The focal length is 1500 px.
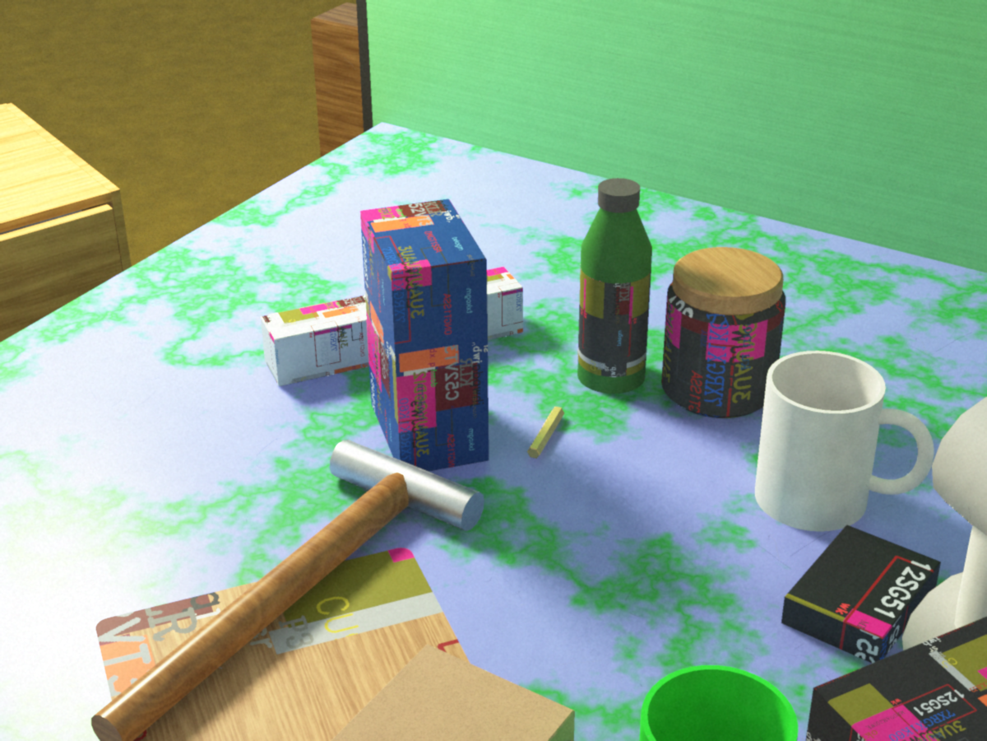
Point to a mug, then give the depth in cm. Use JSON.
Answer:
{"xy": [827, 445], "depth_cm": 94.8}

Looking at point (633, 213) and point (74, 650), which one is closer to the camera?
point (74, 650)

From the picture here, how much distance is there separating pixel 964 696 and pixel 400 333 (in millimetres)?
516

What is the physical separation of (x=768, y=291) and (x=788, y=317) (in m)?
0.179

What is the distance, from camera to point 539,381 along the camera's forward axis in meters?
1.142

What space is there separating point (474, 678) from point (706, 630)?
16.9cm

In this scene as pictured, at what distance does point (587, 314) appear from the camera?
1.102 meters

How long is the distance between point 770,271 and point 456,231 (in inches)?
9.28

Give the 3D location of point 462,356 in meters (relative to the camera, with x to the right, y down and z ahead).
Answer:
(-0.021, -0.010, 1.002)

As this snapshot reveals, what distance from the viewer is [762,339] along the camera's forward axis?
1062mm

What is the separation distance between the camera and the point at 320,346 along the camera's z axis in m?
1.133

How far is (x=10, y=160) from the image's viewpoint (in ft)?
5.487

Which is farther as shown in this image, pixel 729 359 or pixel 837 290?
pixel 837 290

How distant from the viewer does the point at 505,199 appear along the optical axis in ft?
4.629

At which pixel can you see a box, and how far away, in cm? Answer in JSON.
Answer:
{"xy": [860, 594], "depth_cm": 89.7}

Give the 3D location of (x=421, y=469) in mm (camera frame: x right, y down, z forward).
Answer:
(-48, 66, 1003)

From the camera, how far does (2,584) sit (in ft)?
3.100

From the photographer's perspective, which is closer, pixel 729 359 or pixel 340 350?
pixel 729 359

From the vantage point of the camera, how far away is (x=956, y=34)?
1.202 metres
